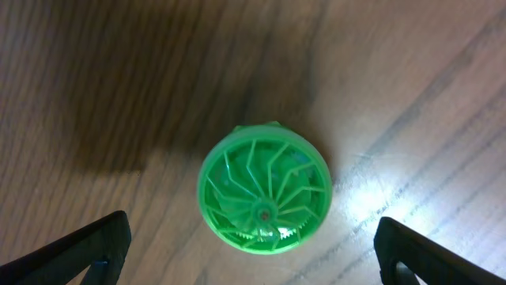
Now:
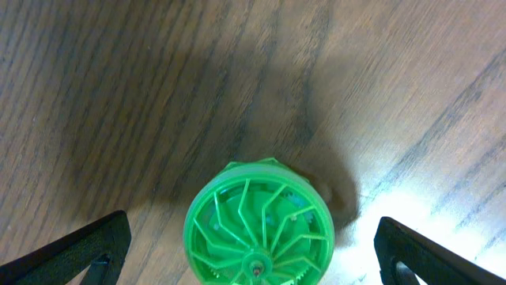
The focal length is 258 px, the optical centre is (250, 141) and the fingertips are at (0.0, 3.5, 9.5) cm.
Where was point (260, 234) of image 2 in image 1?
[267, 188]
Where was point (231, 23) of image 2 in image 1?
out of view
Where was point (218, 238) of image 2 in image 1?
[229, 192]
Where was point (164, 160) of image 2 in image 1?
[174, 126]
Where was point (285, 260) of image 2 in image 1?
[289, 209]
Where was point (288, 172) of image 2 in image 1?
[291, 132]
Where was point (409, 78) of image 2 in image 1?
[405, 45]
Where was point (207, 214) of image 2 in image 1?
[218, 171]
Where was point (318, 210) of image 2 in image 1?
[317, 166]
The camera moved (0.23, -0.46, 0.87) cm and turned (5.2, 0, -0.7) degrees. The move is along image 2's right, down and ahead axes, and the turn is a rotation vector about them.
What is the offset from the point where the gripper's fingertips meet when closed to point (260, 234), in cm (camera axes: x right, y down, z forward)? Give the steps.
Same point in image 1: (267, 188)
Lens distortion: small
Corrected for the turn = (267, 188) rotated by (-5.2, 0, 0.7) degrees = (267, 213)
Shift in y = 213 - 234 = -21 px
Pixels from centre = 213 - 141 = 72 px
Depth = (focal length * move down - pixels from centre * move ahead) / shift = (258 * (-0.46) - 72 * 0.87) / (-21) = (-118.68 - 62.64) / (-21) = -181.32 / (-21) = 8.6 cm
Right of the camera = (x - centre x) * depth / focal length = (260 - 250) * 8.6 / 258 = 0.3 cm
Down from the camera = (y - centre y) * depth / focal length = (234 - 141) * 8.6 / 258 = 3.1 cm
From the fingertips = (right, down, depth) - fingertips = (0.3, 3.1, 8.6) - (0.0, 3.5, 9.5) = (0.3, -0.4, -0.9) cm
Is that point where the fingertips would close? yes
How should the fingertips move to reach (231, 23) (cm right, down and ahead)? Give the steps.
Same point in image 1: out of view, so can't triangulate
Estimated depth ~ 9.8 cm
Right of the camera = (x - centre x) * depth / focal length = (231 - 250) * 9.8 / 258 = -0.7 cm
Down from the camera = (y - centre y) * depth / focal length = (23 - 141) * 9.8 / 258 = -4.5 cm
From the fingertips = (right, down, depth) - fingertips = (-0.7, -4.5, 9.8) - (0.0, 3.5, 9.5) = (-0.7, -8.0, 0.3) cm
Is that point where the fingertips would close? no
